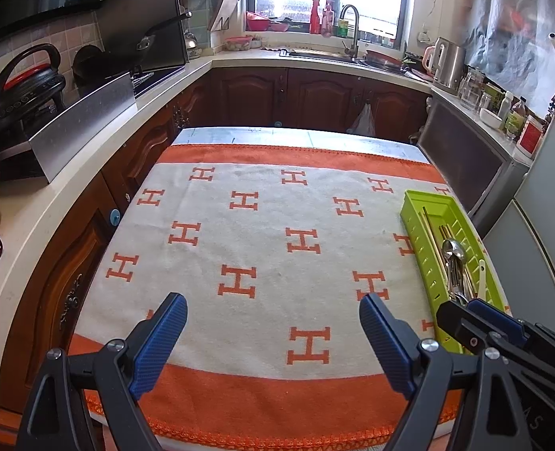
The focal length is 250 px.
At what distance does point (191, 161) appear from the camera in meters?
0.473

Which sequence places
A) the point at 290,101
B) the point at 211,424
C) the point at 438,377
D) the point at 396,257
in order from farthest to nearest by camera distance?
the point at 290,101, the point at 396,257, the point at 211,424, the point at 438,377

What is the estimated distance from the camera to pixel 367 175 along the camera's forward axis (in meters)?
0.469

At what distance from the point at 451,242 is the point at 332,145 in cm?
35.1

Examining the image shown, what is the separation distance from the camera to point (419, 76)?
1058 millimetres

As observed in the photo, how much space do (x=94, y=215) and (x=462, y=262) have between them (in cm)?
65.6

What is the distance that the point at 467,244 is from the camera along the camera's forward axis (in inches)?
12.69

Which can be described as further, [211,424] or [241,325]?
[241,325]

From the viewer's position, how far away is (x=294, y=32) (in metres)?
1.198

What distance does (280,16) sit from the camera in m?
1.135

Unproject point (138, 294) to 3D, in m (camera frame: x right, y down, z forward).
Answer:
(-0.180, 0.090, 0.272)

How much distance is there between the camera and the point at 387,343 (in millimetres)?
82

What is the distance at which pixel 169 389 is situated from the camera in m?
0.198

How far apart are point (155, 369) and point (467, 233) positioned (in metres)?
0.452

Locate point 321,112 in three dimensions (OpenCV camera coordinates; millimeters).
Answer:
(217, -546, 1084)

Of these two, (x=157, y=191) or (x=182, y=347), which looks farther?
(x=157, y=191)

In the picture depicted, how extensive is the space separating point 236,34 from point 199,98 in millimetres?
668

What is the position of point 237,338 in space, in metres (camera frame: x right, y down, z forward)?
(-0.044, 0.126, 0.248)

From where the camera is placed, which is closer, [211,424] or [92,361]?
[92,361]

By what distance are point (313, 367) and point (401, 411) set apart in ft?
0.395

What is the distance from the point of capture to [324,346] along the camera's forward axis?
24.6 cm

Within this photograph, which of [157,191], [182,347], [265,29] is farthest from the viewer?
[265,29]

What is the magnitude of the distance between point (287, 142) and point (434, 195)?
1.118ft
